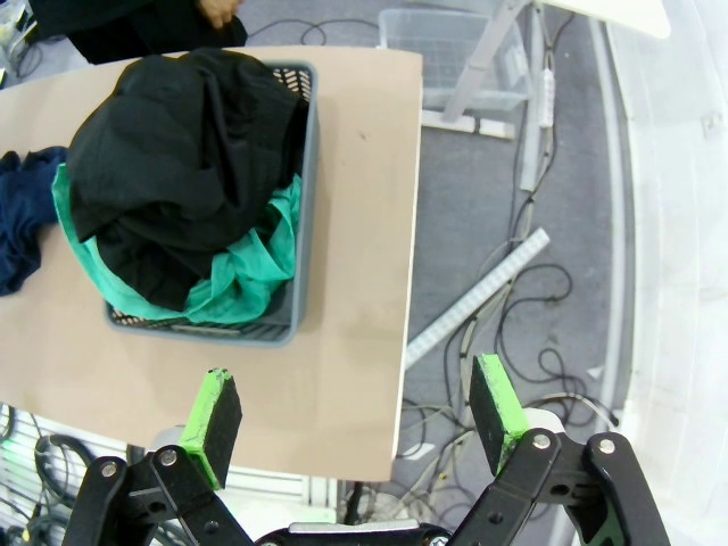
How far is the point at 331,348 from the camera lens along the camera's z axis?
20.23 inches

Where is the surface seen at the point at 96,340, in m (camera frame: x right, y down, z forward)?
(-0.392, 0.083, 0.514)

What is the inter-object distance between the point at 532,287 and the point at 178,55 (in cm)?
133.9

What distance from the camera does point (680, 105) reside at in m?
1.023

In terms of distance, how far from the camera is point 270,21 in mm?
1445

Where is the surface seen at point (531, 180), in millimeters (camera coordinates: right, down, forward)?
(631, -390, 1443)

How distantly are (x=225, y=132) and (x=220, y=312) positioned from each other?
188 mm

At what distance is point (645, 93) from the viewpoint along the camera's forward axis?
122.0 cm

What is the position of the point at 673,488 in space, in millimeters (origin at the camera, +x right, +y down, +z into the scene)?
(998, 659, 940)

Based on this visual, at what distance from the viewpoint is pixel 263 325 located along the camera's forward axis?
44.9 centimetres

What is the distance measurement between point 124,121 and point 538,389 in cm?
151.8

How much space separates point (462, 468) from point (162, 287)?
1.343 meters

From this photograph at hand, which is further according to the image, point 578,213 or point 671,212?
point 578,213

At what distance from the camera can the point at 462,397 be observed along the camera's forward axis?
1.422 metres

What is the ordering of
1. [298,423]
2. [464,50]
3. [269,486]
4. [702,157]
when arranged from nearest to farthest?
[298,423]
[269,486]
[702,157]
[464,50]

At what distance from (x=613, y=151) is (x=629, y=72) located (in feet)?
1.199

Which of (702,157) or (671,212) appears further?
(671,212)

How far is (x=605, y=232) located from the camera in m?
1.440

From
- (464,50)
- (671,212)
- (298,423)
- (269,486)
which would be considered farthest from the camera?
(464,50)

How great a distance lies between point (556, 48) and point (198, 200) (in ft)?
5.808

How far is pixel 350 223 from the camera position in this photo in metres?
0.519

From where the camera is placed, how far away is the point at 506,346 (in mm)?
1435

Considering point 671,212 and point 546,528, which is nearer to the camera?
point 671,212
